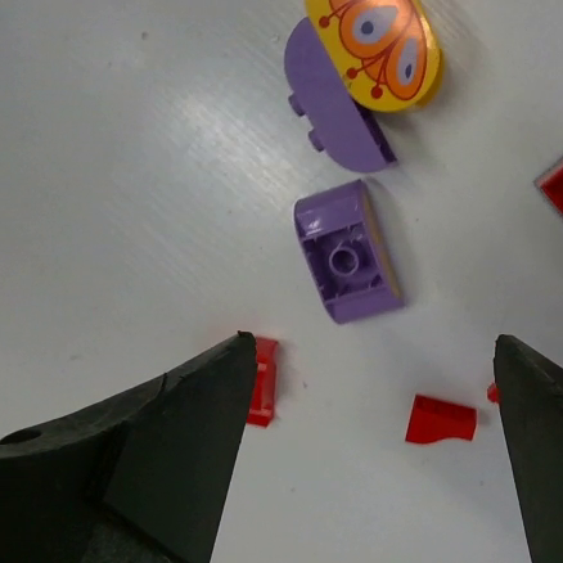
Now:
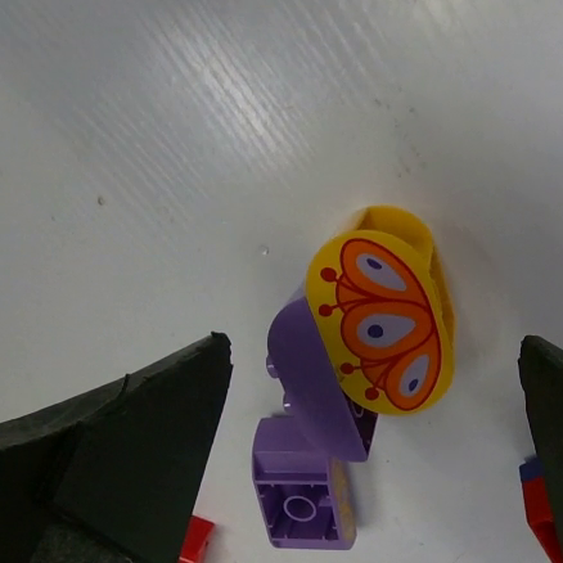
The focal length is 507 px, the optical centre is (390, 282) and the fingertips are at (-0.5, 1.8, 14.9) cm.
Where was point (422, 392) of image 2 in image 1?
[417, 76]
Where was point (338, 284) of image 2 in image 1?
out of view
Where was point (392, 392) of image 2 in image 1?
[393, 84]
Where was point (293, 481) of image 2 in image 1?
[332, 229]
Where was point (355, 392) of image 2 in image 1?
[363, 95]
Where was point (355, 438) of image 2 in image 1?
[372, 146]
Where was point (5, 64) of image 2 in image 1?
out of view
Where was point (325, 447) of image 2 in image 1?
[350, 166]
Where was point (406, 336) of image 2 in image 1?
[393, 23]
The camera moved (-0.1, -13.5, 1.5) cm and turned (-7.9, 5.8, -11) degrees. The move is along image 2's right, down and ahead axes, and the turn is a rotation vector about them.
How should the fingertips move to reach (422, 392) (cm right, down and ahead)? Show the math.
Match in image 1: (417, 76)
Lens distortion: small
Corrected for the turn = (417, 76) rotated by (7.9, -5.8, 11) degrees = (414, -5)
Disparity in y = -5 - 392 = -397 px
Pixels from centre = -5 - 282 = -287 px
Depth = (focal length * move down - pixels from centre * move ahead) / disparity = (507 * (-13.5) - (-287) * 1.5) / (-397) = (-6844.5 - (-430.5)) / (-397) = -6414 / (-397) = 16.2 cm
Right of the camera = (x - centre x) * depth / focal length = (422 - 390) * 16.2 / 507 = 1.0 cm
Down from the camera = (y - centre y) * depth / focal length = (392 - 282) * 16.2 / 507 = 3.5 cm
Offset = (right, down, depth) - fingertips = (1.0, 3.5, 16.2) - (-0.5, 1.8, 14.9) = (1.5, 1.7, 1.3) cm
Is that point where the fingertips would close? no
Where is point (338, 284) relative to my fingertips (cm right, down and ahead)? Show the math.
Match in image 1: out of view, so can't triangulate
Estimated depth: about 15.0 cm
Right of the camera = (x - centre x) * depth / focal length = (338 - 390) * 15.0 / 507 = -1.5 cm
Down from the camera = (y - centre y) * depth / focal length = (284 - 282) * 15.0 / 507 = 0.1 cm
Offset = (right, down, depth) - fingertips = (-1.5, 0.1, 15.0) - (-0.5, 1.8, 14.9) = (-1.0, -1.7, 0.1) cm
Is that point where the fingertips would close? maybe
